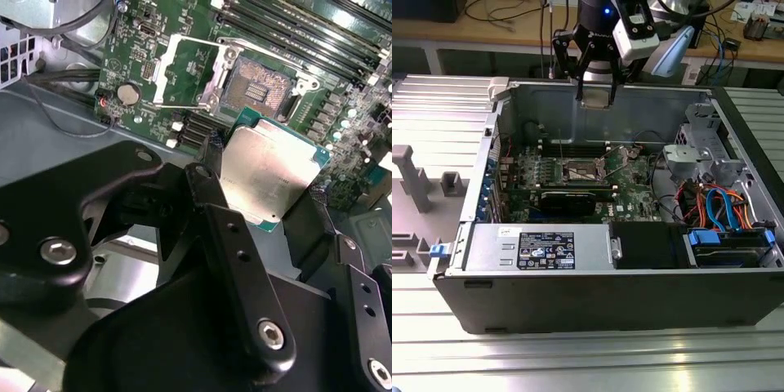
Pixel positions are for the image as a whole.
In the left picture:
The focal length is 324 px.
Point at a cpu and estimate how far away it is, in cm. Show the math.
Pixel: (268, 170)
Endpoints: (223, 148), (302, 193)
Size in the image = √((302 - 223)² + (193 - 148)²) = 91 px
Physical size ≈ 4.2 cm
Distance from the camera = focal length · physical size / size in the image = 324 · 4.2 / 91 = 15.0 cm
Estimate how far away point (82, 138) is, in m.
0.301
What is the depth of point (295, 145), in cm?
14.5
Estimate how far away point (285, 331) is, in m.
0.064
